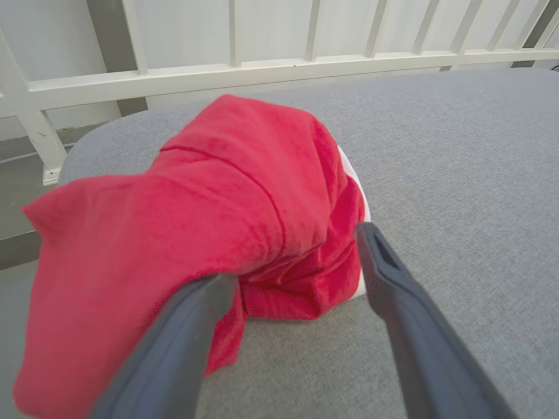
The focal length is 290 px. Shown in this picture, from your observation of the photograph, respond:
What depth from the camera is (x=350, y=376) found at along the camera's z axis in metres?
0.133

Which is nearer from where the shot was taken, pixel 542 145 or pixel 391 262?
pixel 391 262

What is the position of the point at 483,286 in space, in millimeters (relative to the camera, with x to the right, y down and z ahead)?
(120, 45, 163)

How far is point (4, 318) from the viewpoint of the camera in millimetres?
457

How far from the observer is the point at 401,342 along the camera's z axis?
0.069m

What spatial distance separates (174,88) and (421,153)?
1.624 feet

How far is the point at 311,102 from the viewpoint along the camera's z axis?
309 mm

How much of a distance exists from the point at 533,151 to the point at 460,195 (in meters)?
0.130

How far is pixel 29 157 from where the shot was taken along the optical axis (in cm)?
62.1

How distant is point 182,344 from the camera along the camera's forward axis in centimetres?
6.5

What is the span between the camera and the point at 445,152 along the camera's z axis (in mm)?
250

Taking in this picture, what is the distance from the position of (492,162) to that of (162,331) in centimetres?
29.0

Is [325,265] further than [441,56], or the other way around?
[441,56]

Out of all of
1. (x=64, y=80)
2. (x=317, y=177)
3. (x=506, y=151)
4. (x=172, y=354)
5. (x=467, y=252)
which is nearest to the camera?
(x=172, y=354)

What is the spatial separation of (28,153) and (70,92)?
0.813 feet

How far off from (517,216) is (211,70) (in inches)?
22.30

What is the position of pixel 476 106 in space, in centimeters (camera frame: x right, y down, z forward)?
(22.8, -12.0, 32.0)

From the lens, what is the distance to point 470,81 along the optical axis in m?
0.372

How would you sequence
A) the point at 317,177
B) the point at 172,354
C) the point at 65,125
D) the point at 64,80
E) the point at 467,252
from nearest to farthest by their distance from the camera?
1. the point at 172,354
2. the point at 317,177
3. the point at 467,252
4. the point at 64,80
5. the point at 65,125

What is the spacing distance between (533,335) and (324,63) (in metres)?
0.663

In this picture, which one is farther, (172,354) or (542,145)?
(542,145)

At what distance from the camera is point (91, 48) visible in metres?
0.666

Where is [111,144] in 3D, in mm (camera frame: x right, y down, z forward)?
(-153, -60, 262)
